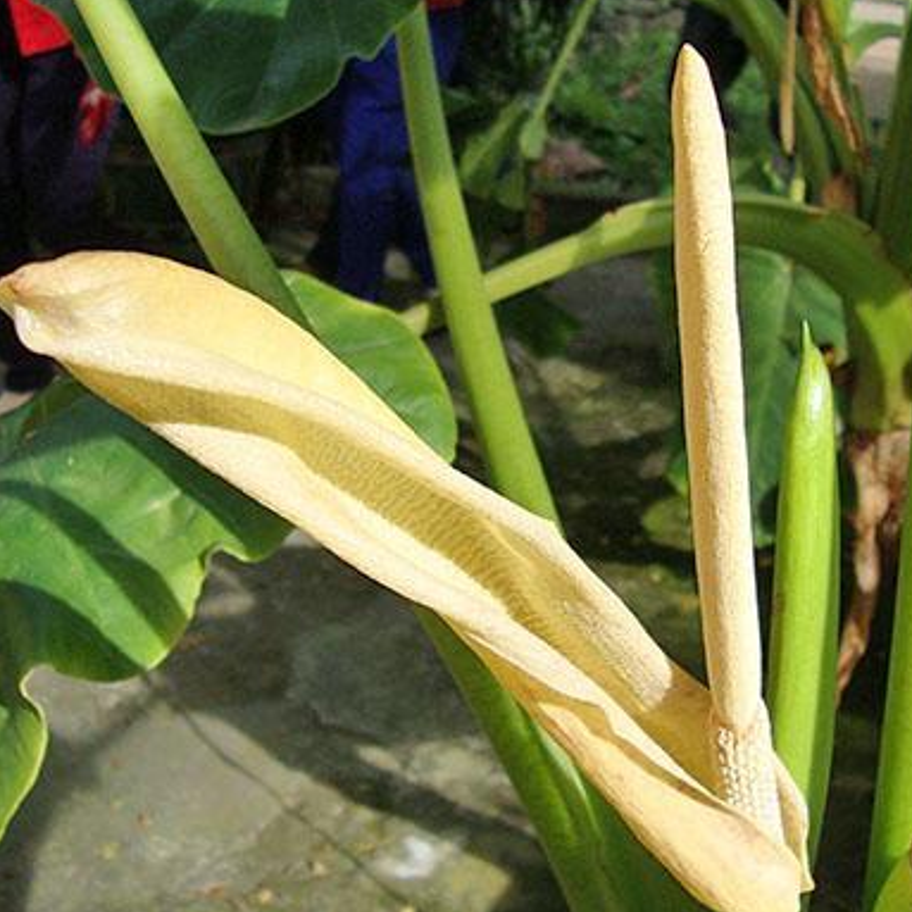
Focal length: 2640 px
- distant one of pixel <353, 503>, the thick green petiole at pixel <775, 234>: thick green petiole at pixel <775, 234>
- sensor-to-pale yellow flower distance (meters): 0.695
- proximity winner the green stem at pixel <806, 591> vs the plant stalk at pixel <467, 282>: green stem
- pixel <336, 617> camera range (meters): 1.574
